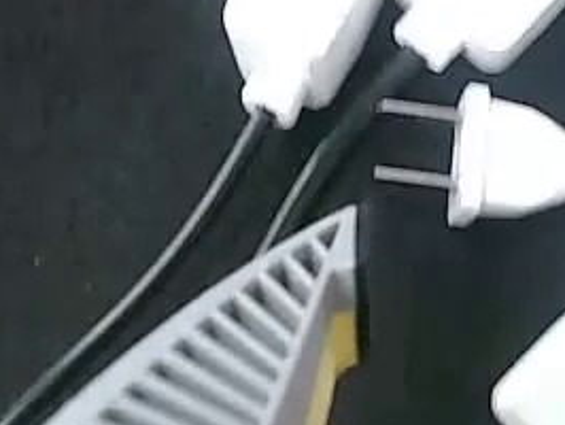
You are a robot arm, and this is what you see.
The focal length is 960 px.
Distance (pixel (x=436, y=158), the loose plug located at (x=527, y=162)) - 1.9 cm
sensor-to-loose plug located at (x=527, y=162) distance - 16.9 cm
pixel (x=383, y=330) z distance from camera - 17.4 cm
depth reading for pixel (x=381, y=58) - 18.7 cm
